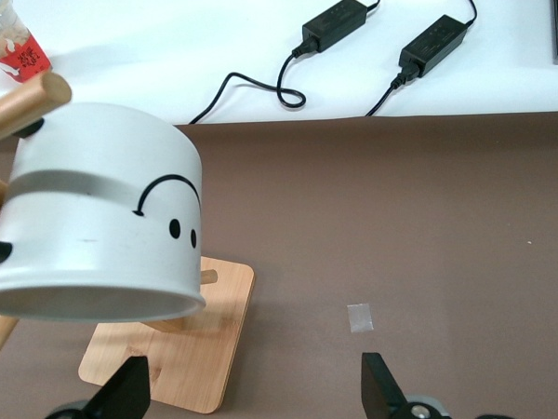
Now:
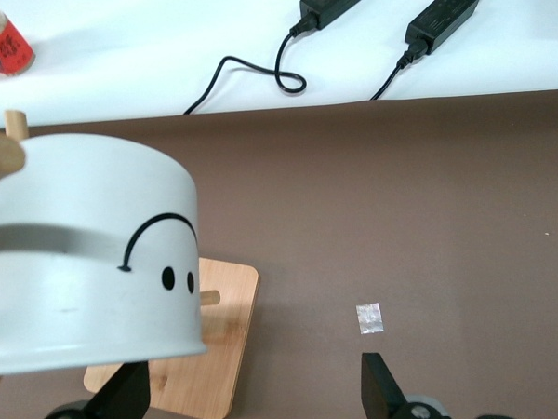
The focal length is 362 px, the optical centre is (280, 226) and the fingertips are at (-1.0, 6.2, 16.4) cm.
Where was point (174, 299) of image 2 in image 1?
[179, 247]
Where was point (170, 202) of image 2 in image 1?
[179, 167]
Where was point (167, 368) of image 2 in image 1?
[162, 359]
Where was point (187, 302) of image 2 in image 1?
[190, 253]
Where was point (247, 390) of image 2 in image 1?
[239, 385]
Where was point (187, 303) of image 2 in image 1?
[190, 254]
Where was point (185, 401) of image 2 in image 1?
[177, 392]
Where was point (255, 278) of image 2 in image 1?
[251, 276]
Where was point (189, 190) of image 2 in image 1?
[195, 160]
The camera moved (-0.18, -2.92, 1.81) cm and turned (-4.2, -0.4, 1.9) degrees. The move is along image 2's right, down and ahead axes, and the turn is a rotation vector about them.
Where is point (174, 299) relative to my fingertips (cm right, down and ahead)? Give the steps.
Match in image 1: (179, 247)
Lens distortion: small
With the camera's turn undone = (179, 247) rotated by (4.2, 0.4, -1.9) degrees = (182, 224)
Shift in y = 224 - 299 = -75 px
Pixels from centre = 224 - 226 = -2 px
Depth = (focal length × move down - pixels from centre × move ahead) / shift = (362 × (-2.92) - (-2) × 1.81) / (-75) = (-1057.04 - (-3.62)) / (-75) = -1053.42 / (-75) = 14.0 cm
Right of the camera = (x - centre x) × depth / focal length = (174 - 280) × 14.0 / 362 = -4.1 cm
Down from the camera = (y - centre y) × depth / focal length = (299 - 226) × 14.0 / 362 = 2.8 cm
Offset = (right, down, depth) - fingertips = (-4.1, 2.8, 14.0) - (-1.0, 6.2, 16.4) = (-3.1, -3.4, -2.4) cm
Between the fingers? no
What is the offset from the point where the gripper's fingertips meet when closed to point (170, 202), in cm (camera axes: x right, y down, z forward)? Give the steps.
Match in image 1: (179, 167)
Lens distortion: small
With the camera's turn undone = (179, 167) rotated by (4.2, 0.4, -1.9) degrees = (178, 143)
Shift in y = 143 - 202 = -59 px
Pixels from centre = 143 - 226 = -83 px
Depth = (focal length × move down - pixels from centre × move ahead) / shift = (362 × (-2.92) - (-83) × 1.81) / (-59) = (-1057.04 - (-150.23)) / (-59) = -906.81 / (-59) = 15.4 cm
Right of the camera = (x - centre x) × depth / focal length = (170 - 280) × 15.4 / 362 = -4.7 cm
Down from the camera = (y - centre y) × depth / focal length = (202 - 226) × 15.4 / 362 = -1.0 cm
Offset = (right, down, depth) - fingertips = (-4.7, -1.0, 15.4) - (-1.0, 6.2, 16.4) = (-3.7, -7.2, -1.0) cm
Between the fingers? no
